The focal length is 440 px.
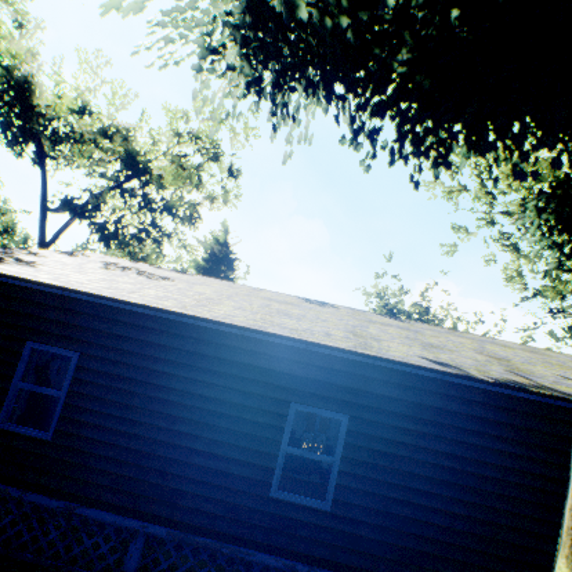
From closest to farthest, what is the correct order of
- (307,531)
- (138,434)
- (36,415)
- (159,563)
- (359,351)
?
(359,351), (307,531), (138,434), (159,563), (36,415)

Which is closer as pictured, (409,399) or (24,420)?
(409,399)

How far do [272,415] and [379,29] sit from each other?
33.2 feet

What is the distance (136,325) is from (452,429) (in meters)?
5.94

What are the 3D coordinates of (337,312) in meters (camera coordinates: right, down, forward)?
(1.34, 0.74, 11.25)

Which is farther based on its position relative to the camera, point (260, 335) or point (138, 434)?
point (138, 434)

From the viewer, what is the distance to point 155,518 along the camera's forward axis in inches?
284

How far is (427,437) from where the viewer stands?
7.27m

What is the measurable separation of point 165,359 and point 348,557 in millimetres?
4594

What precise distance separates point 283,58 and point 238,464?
8.86 m

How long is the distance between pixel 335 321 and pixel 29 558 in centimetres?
695

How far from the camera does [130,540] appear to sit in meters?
7.24

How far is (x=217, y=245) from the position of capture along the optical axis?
36094 mm

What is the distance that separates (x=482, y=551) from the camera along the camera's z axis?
21.9 feet

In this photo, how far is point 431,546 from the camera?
6.77m

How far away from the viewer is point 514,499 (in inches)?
271

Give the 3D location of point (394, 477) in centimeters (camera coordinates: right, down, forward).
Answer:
(183, 324, 713)

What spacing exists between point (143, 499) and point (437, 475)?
4993 millimetres

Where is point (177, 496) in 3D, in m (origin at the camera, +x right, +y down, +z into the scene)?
(-1.83, 3.60, 7.30)

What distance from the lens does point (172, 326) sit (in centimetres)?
818

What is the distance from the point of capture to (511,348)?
36.0 feet

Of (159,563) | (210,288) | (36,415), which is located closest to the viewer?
(159,563)

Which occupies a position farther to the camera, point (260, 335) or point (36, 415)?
point (36, 415)
